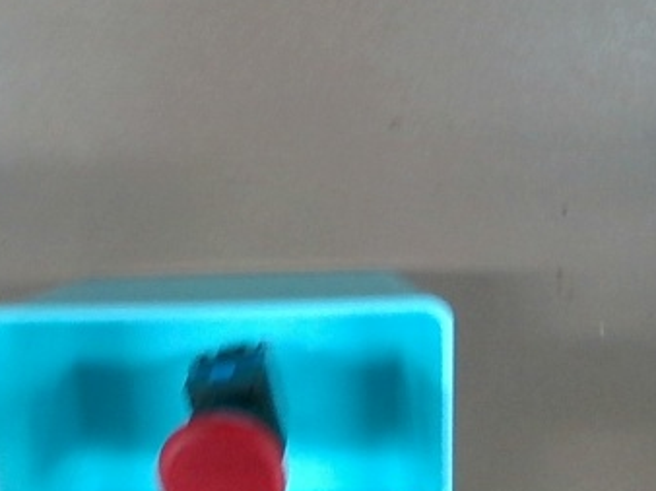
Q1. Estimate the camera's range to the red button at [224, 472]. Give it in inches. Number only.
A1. 8.5

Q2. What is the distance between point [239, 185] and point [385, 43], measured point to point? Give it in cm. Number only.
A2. 7.3

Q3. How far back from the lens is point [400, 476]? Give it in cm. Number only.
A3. 29.3

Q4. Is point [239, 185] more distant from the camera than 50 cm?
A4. No

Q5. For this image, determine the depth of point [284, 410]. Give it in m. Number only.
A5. 0.295

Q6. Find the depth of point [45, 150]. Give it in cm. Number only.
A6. 27.3

